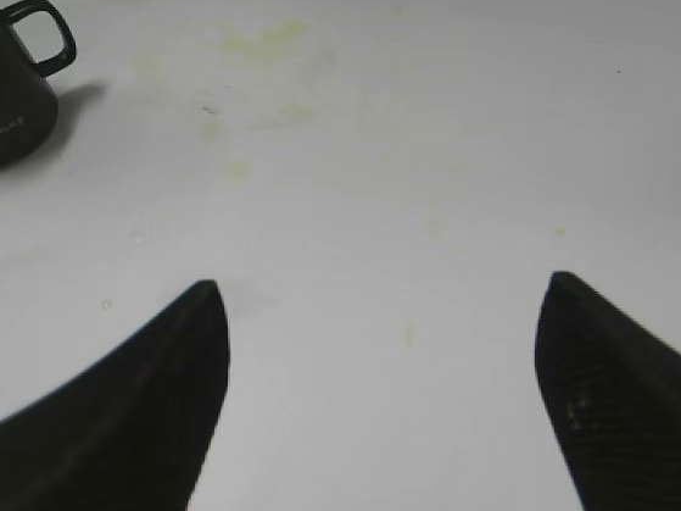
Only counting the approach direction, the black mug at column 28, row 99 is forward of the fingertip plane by 28.8 cm.
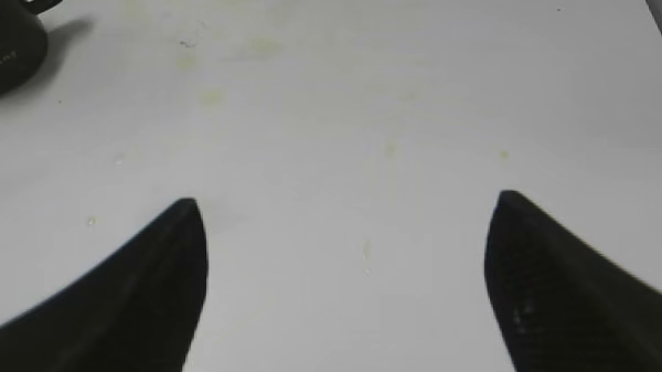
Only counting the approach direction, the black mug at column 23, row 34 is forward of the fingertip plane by 28.8 cm.
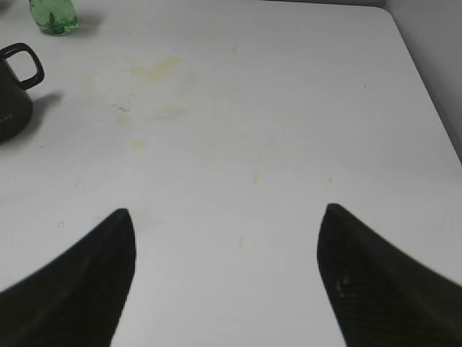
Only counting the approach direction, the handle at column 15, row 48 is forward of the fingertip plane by 30.9 cm.
